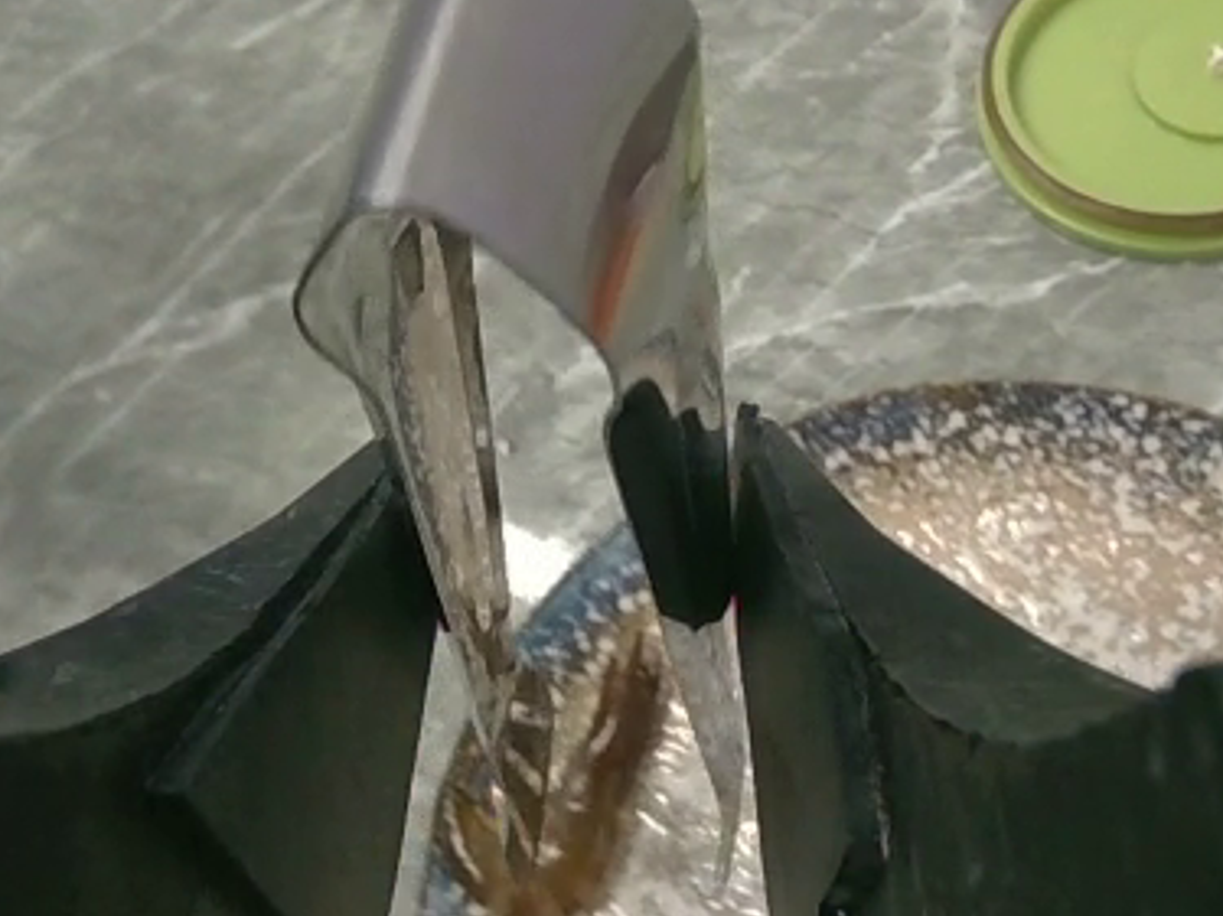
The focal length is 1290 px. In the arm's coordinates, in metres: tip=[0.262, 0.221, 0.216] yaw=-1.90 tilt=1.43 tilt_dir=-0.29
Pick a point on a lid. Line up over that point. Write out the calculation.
Lid: pixel (1182, 86)
Where the gripper would land: (859, 779)
Offset right in the image ≈ 0.114 m
Offset up in the image ≈ 0.187 m
Image right, in the arm's axes = (cos(yaw), sin(yaw)) = (cos(-1.90), sin(-1.90)) = (-0.323, -0.946)
Image up, in the arm's axes = (-sin(yaw), cos(yaw)) = (0.946, -0.323)
Move = offset right × image right + offset up × image up = 0.114 × (-0.323, -0.946) + 0.187 × (0.946, -0.323) = (0.140, -0.168) m
Target = tip + move = (0.262, 0.221) + (0.140, -0.168) = (0.402, 0.053) m
Distance to move = √(0.140² + (-0.168)²) = 0.219 m
Lined up to begin with (within 0.02 m)? 0.219 ≥ 0.02, so no
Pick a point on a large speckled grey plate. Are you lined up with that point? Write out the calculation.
Large speckled grey plate: pixel (1162, 539)
Where the gripper would land: (859, 779)
Offset right in the image ≈ 0.082 m
Offset up in the image ≈ 0.051 m
Image right, in the arm's axes = (cos(yaw), sin(yaw)) = (cos(-1.90), sin(-1.90)) = (-0.323, -0.946)
Image up, in the arm's axes = (-sin(yaw), cos(yaw)) = (0.946, -0.323)
Move = offset right × image right + offset up × image up = 0.082 × (-0.323, -0.946) + 0.051 × (0.946, -0.323) = (0.022, -0.094) m
Target = tip + move = (0.262, 0.221) + (0.022, -0.094) = (0.284, 0.127) m
Distance to move = √(0.022² + (-0.094)²) = 0.097 m
Lined up (within 0.02 m)? 0.097 ≥ 0.02, so no
